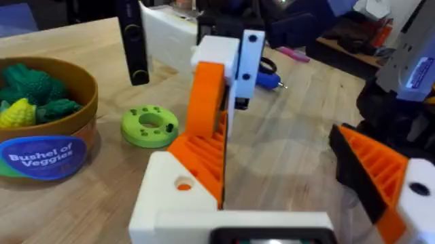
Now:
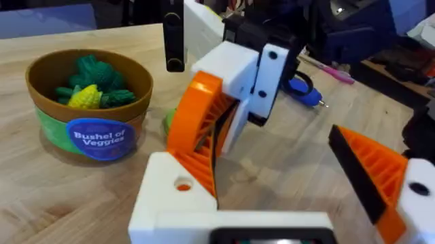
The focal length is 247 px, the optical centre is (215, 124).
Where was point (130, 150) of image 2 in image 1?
[82, 163]
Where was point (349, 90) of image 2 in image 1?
[305, 68]
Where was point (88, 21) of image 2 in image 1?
[26, 23]
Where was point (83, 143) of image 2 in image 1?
[24, 165]
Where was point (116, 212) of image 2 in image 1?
[75, 234]
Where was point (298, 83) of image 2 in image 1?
hidden
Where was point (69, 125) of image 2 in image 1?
[1, 147]
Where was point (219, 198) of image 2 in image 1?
hidden
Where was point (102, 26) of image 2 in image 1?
[46, 27]
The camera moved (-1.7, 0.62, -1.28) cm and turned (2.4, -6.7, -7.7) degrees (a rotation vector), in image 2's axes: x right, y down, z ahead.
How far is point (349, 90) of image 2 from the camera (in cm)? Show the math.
In image 1: (305, 68)
Lens distortion: small
Corrected for the turn = (305, 68) rotated by (-2.4, 6.7, 7.7) degrees = (345, 91)
Shift in x = 345 - 349 = -4 px, too small to triangulate
Depth ≈ 78.8 cm
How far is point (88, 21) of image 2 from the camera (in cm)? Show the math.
In image 1: (26, 23)
Lens distortion: small
Corrected for the turn = (26, 23) rotated by (-2.4, 6.7, 7.7) degrees = (84, 21)
Shift in x = 84 - 88 = -4 px, too small to triangulate
Depth ≈ 151.9 cm
